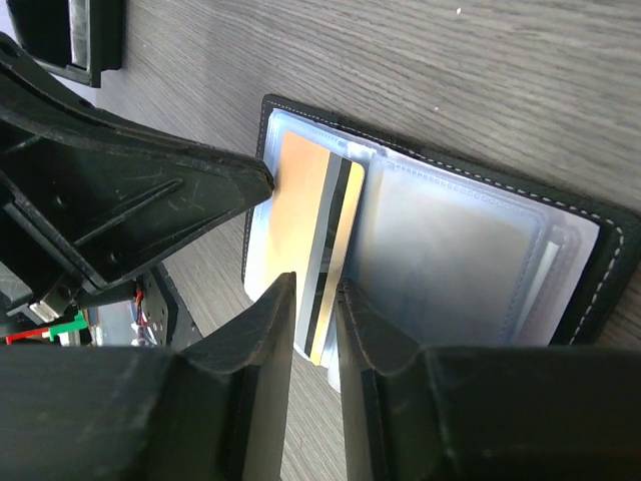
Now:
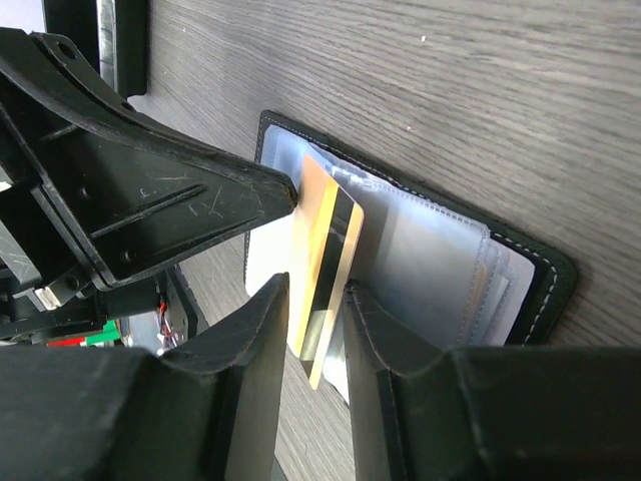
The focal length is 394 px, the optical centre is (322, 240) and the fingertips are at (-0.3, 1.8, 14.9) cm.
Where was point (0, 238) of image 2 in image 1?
out of view
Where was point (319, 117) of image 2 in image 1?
[330, 96]
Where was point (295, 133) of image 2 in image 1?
[301, 115]
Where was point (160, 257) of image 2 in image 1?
[146, 254]
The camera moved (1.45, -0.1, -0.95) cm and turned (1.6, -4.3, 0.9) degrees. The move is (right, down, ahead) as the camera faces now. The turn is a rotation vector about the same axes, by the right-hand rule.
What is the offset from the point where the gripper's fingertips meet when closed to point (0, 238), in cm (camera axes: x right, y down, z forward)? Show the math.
Same point in image 1: out of view, so can't triangulate
Depth ≈ 13.9 cm
Right of the camera ≈ -11.5 cm
Down from the camera ≈ 0.0 cm
From the fingertips = (right, down, depth) - fingertips = (-11.5, 0.0, 13.9) - (-0.3, 1.8, 14.9) = (-11.2, -1.8, -1.0) cm
Is that point where the fingertips would close? no
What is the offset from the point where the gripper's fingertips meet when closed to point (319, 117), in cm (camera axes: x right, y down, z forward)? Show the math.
Same point in image 1: (330, 96)
Lens distortion: small
Without the rotation = (330, 96) rotated by (-1.6, 4.3, -0.9) degrees = (357, 107)
Parallax in x = 357 - 319 = 38 px
Pixels from centre = 357 - 322 = 35 px
Depth = (focal length × move right - pixels from centre × move ahead) / parallax = (394 × 1.45 - 35 × (-0.95)) / 38 = (571.3 - (-33.25)) / 38 = 604.55 / 38 = 15.9 cm
Right of the camera = (x - centre x) × depth / focal length = (319 - 322) × 15.9 / 394 = -0.1 cm
Down from the camera = (y - centre y) × depth / focal length = (117 - 240) × 15.9 / 394 = -5.0 cm
From the fingertips = (right, down, depth) - fingertips = (-0.1, -5.0, 15.9) - (-0.3, 1.8, 14.9) = (0.2, -6.8, 1.0) cm
Is that point where the fingertips would close? no
